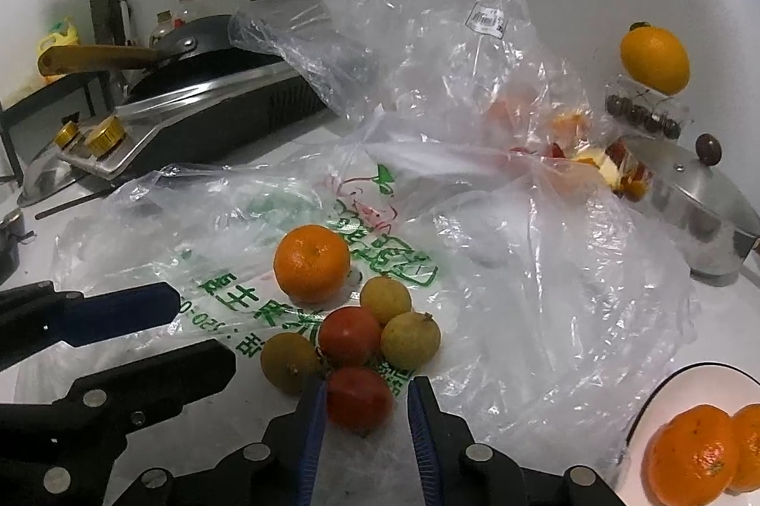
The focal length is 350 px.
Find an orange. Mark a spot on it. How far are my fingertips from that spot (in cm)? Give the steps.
Where the fingertips would meet: pixel (368, 392), depth ≈ 12.9 cm
Orange: pixel (311, 263), depth ≈ 16.7 cm
Forward = object depth − fingertip depth = 16.7 − 12.9 = 3.8 cm
Right of the fingertips ≈ -2.7 cm
Down from the fingertips ≈ -5.2 cm
Total distance = √(forward² + right² + down²) = √(3.8² + (-2.7)² + (-5.2)²) = 7.0 cm
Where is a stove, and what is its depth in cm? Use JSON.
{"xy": [191, 113], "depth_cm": 24.4}
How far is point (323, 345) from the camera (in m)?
0.15
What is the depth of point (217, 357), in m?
0.10
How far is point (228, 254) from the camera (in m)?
0.22
